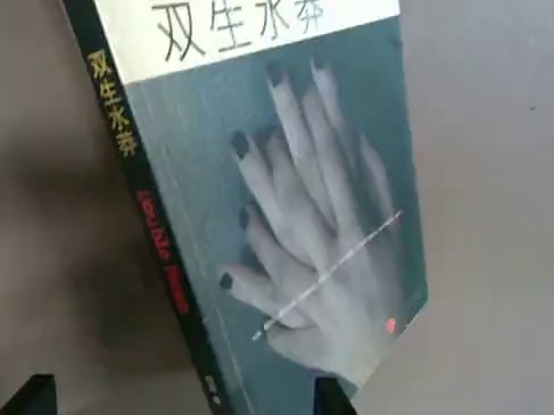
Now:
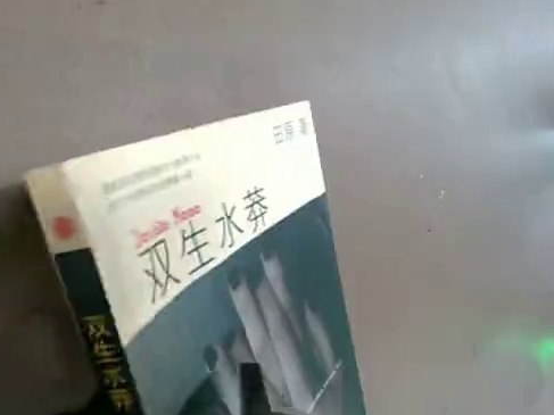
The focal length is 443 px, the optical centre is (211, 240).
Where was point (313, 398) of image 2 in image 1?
[364, 236]
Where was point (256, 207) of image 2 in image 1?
[309, 6]
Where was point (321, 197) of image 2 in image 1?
[393, 20]
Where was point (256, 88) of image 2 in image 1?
out of view
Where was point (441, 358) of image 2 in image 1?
[524, 256]
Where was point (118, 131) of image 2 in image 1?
out of view
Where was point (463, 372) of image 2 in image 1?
[550, 279]
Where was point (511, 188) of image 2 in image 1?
out of view
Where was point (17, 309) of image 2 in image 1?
[62, 81]
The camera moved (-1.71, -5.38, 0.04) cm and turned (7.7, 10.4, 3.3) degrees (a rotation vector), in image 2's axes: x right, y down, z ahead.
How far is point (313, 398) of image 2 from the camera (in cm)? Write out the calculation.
In image 1: (364, 236)
Lens distortion: small
Corrected for the turn = (364, 236) rotated by (-7.7, -10.4, -3.3) degrees = (280, 289)
Disparity in y = 289 - 398 = -109 px
Pixels from centre = 289 - 240 = 49 px
Depth = (focal length · move down - pixels from centre · move ahead) / disparity = (443 · (-5.38) - 49 · 0.04) / (-109) = (-2383.34 - 1.96) / (-109) = -2385.3 / (-109) = 21.9 cm
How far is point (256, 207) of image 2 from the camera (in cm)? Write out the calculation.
In image 1: (309, 6)
Lens distortion: small
Corrected for the turn = (309, 6) rotated by (-7.7, -10.4, -3.3) degrees = (213, 79)
Disparity in y = 79 - 207 = -128 px
Pixels from centre = 79 - 240 = -161 px
Depth = (focal length · move down - pixels from centre · move ahead) / disparity = (443 · (-5.38) - (-161) · 0.04) / (-128) = (-2383.34 - (-6.44)) / (-128) = -2376.9 / (-128) = 18.6 cm
